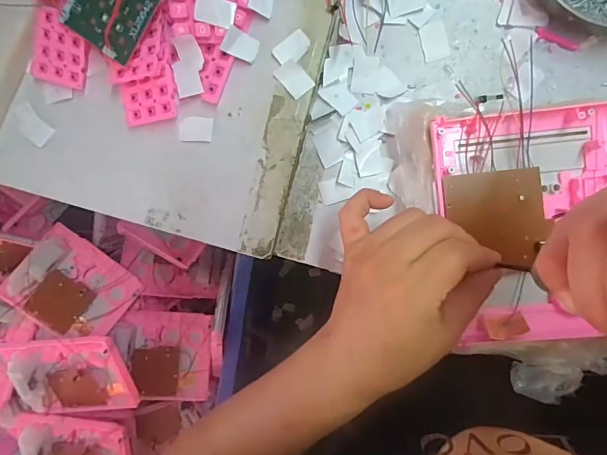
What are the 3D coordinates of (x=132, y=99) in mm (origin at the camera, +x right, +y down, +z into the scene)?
(-142, -106, 329)

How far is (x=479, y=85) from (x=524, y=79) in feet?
0.119

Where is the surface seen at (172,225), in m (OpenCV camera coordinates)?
(-0.112, -0.002, 0.345)

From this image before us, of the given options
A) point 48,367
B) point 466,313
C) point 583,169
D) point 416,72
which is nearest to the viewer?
point 466,313

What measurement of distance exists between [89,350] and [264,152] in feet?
1.435

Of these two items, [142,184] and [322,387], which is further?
[142,184]

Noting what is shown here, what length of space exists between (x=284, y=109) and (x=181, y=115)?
0.286 ft

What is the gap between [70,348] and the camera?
1.897 feet

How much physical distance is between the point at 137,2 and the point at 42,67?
0.365 feet

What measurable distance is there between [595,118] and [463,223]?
0.118 m

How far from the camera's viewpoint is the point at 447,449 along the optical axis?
25.0 cm

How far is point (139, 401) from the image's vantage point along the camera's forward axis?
623 mm

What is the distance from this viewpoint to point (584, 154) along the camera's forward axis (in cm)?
28.4

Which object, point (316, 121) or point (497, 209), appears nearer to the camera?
point (497, 209)

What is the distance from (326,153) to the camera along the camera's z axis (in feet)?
1.093

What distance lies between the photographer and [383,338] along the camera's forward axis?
227 millimetres

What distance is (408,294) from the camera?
21.9cm

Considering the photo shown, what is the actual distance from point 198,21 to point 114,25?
0.216 feet

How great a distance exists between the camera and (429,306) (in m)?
0.219

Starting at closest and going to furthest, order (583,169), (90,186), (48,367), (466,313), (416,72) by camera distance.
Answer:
(466,313) → (583,169) → (416,72) → (90,186) → (48,367)

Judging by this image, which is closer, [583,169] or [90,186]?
[583,169]

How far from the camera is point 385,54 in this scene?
321mm

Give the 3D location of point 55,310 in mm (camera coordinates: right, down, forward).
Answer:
(-373, 124, 619)
